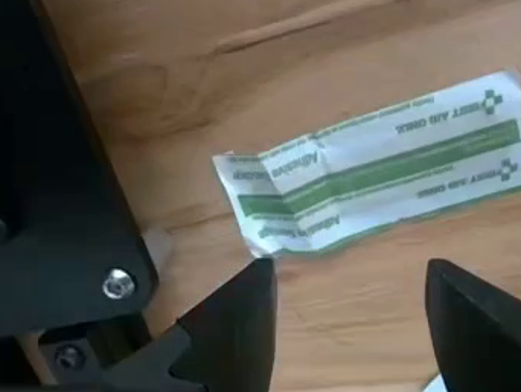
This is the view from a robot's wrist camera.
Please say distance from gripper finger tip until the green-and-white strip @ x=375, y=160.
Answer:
4 cm
